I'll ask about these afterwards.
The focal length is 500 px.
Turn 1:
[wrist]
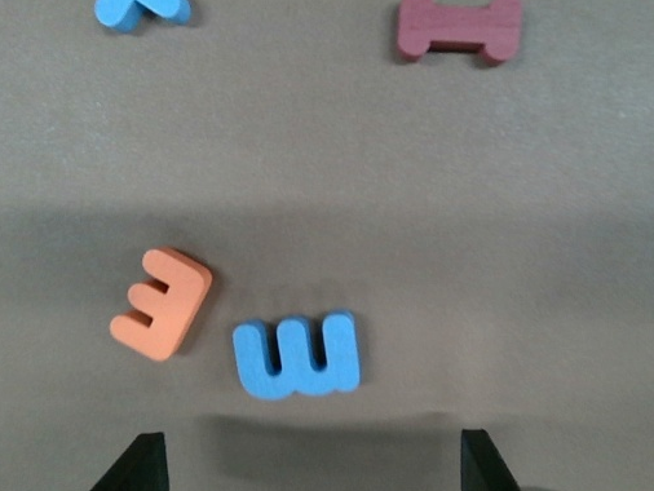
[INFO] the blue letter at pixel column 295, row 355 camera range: 0.15 m
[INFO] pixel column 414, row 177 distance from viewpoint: 0.15 m
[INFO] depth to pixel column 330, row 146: 0.15 m
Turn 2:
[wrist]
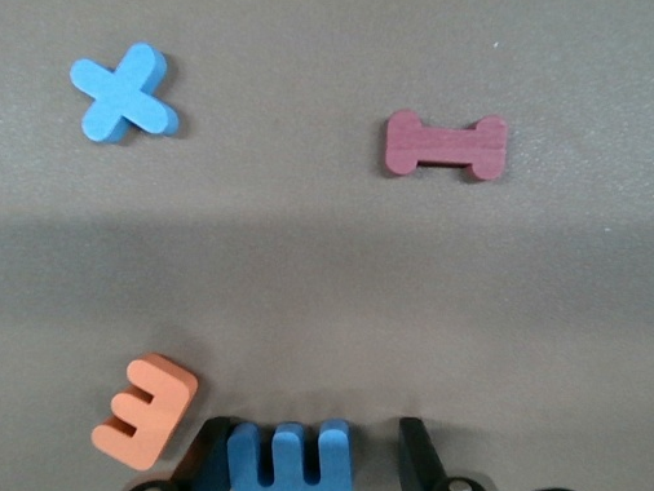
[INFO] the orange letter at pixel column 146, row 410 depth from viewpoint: 0.15 m
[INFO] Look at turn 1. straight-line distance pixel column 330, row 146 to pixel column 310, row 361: 0.06 m
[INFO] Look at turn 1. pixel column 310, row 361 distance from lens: 0.15 m
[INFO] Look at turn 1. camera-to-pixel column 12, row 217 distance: 0.16 m
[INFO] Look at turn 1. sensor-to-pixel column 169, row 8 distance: 0.14 m
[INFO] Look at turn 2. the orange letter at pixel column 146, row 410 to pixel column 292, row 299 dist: 0.05 m
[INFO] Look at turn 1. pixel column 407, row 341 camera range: 0.15 m
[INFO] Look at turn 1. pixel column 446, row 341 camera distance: 0.15 m
